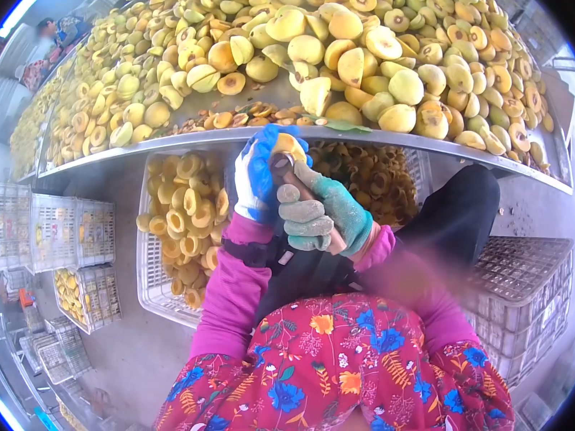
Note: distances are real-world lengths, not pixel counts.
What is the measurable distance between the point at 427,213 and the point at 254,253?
0.329 metres

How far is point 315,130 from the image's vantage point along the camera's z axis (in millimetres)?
329

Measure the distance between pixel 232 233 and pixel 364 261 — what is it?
0.176 m

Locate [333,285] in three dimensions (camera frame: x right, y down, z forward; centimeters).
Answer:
(7.8, 11.7, 35.4)

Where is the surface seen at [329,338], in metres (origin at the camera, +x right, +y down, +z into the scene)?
(0.049, 0.140, 0.222)

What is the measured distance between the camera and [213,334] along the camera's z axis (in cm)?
26.3

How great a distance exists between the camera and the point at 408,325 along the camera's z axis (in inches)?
7.99

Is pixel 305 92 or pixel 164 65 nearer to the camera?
pixel 305 92

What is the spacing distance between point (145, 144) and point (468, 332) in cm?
66.2

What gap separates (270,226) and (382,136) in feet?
0.743

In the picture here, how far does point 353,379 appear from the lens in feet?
0.530

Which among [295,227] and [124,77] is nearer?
[295,227]

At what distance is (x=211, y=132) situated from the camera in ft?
1.185

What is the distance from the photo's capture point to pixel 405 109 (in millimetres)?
289

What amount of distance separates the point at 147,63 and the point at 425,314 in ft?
2.778

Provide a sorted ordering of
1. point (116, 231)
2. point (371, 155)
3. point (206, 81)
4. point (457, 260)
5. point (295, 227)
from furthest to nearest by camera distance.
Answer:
point (116, 231), point (371, 155), point (206, 81), point (457, 260), point (295, 227)

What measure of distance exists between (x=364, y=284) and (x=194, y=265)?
52.3 centimetres

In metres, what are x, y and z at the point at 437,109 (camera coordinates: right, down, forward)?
(0.256, -0.181, 0.281)

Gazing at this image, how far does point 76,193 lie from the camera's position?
0.978m

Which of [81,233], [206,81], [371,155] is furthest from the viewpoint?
[81,233]

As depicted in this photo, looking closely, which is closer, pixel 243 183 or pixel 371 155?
pixel 243 183

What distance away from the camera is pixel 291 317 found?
0.263 metres

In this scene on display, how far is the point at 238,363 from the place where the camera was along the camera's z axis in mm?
225
